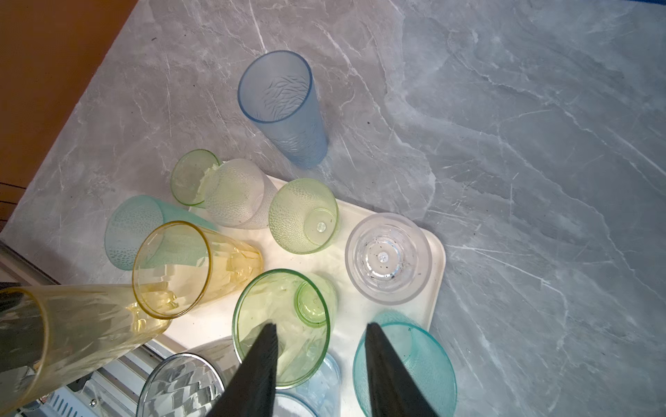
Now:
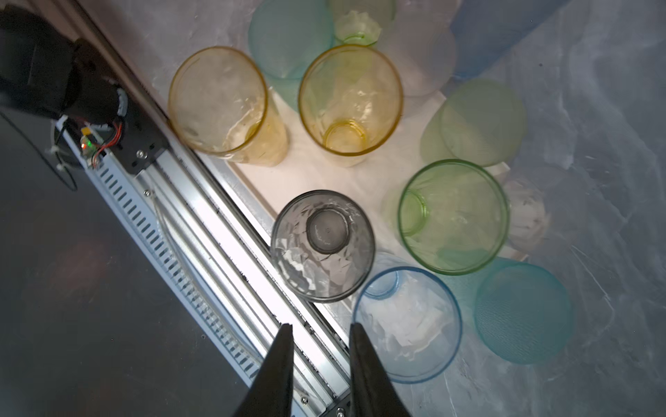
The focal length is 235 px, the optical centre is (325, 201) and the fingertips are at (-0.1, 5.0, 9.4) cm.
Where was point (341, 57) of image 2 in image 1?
[162, 236]
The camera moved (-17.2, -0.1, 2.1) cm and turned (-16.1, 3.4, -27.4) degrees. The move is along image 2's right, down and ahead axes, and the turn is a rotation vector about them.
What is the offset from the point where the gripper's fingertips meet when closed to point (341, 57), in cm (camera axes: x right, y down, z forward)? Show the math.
Same point in image 1: (162, 236)
Lens distortion: small
Corrected for the turn = (162, 236) rotated by (16.1, -3.4, 27.4) degrees = (151, 82)
Disparity in x = 151 − 341 = -190 px
Pixels from centre = 151 − 325 = -174 px
Depth = (focal length × move right − pixels from centre × move ahead) / disparity = (235 × (-17.2) − (-174) × 2.1) / (-190) = (-4042 − (-365.4)) / (-190) = -3676.6 / (-190) = 19.4 cm
Right of the camera ≈ 1.4 cm
Down from the camera ≈ -11.2 cm
From the fingertips = (right, down, depth) − fingertips = (1.4, -11.2, 19.4) − (-0.1, 5.0, 9.4) = (1.5, -16.2, 10.0) cm
Between the fingers? no
